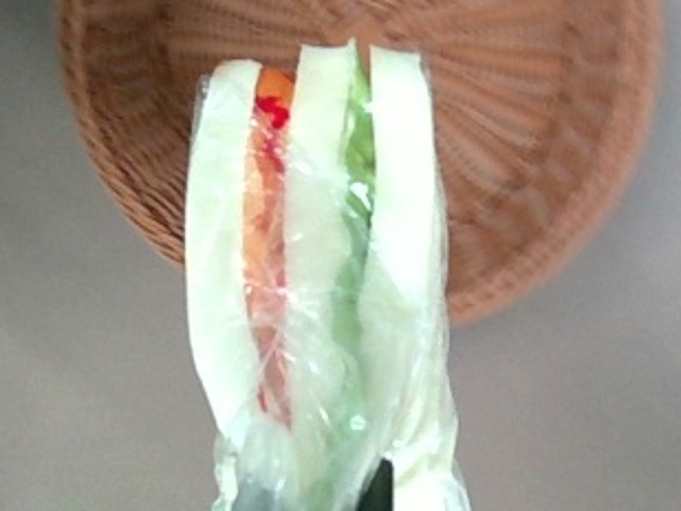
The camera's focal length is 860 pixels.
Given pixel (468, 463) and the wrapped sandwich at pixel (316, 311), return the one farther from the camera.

Pixel (468, 463)

